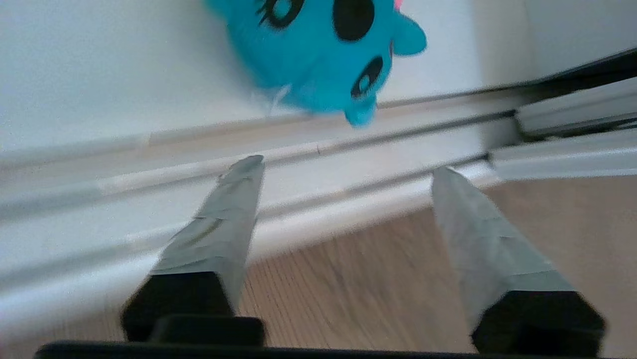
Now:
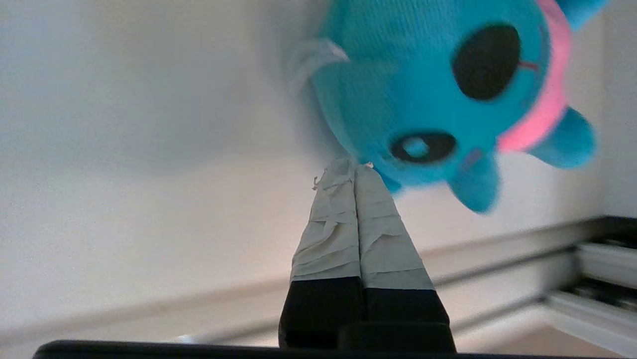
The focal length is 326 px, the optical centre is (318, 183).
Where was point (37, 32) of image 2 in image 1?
out of view
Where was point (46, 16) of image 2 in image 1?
out of view
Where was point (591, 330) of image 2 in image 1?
[527, 168]
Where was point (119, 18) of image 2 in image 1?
out of view
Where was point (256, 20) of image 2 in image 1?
out of view
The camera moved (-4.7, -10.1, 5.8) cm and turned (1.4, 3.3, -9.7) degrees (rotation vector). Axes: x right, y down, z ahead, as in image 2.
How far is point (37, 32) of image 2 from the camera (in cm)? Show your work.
Match in image 1: out of view, so can't triangulate
Depth by eye ≈ 13.9 cm
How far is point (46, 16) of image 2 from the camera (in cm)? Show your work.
Match in image 1: out of view, so can't triangulate
Depth by eye ≈ 14.0 cm
